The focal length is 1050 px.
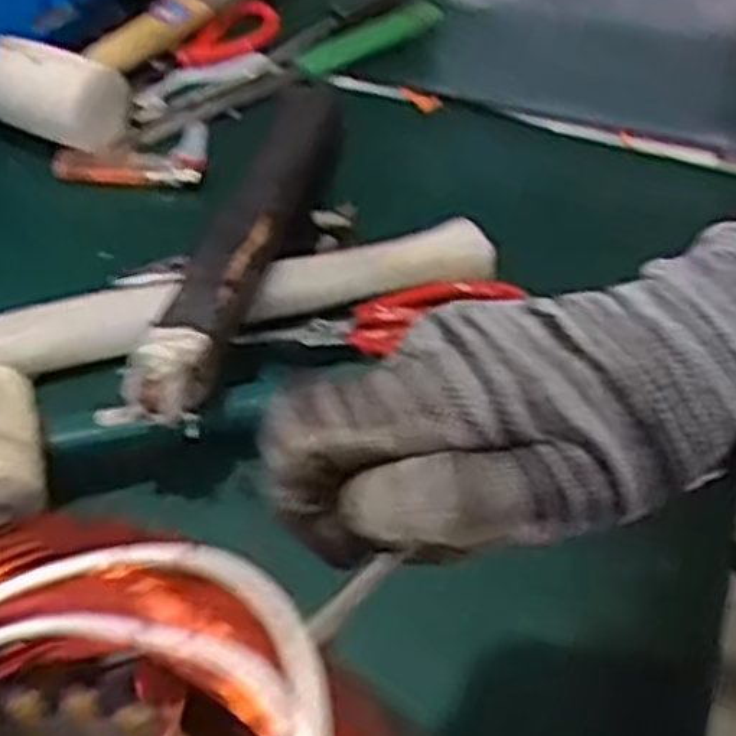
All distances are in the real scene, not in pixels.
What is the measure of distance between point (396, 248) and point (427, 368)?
0.287 meters

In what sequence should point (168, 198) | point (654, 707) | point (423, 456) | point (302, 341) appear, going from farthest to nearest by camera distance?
point (168, 198) → point (302, 341) → point (654, 707) → point (423, 456)

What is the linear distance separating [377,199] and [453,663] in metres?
0.355

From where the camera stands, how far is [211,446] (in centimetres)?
43.9

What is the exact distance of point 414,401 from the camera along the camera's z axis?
254mm

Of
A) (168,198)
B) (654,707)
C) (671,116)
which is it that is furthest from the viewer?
(671,116)

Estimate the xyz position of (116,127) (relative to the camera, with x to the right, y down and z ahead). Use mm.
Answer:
(-148, -141, 603)

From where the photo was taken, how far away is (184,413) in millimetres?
418

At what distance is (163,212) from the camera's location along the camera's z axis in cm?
59.0

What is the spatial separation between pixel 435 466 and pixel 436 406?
0.048 feet

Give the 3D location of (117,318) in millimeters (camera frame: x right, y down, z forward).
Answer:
(-119, -24, 495)

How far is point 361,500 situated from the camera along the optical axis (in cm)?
25.4

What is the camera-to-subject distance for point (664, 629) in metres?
0.412

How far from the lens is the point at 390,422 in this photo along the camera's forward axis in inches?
9.95

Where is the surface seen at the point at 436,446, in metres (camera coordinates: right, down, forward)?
(0.016, 0.019, 0.253)

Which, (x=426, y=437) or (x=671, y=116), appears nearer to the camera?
(x=426, y=437)

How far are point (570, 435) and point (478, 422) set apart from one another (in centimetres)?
2.2

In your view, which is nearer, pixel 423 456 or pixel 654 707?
pixel 423 456

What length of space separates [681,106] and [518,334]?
2.073 ft

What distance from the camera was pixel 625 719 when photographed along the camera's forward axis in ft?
1.274

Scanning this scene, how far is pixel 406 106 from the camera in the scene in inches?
25.71

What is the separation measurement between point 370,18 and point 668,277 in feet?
1.616

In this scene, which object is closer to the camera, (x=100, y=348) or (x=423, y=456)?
(x=423, y=456)
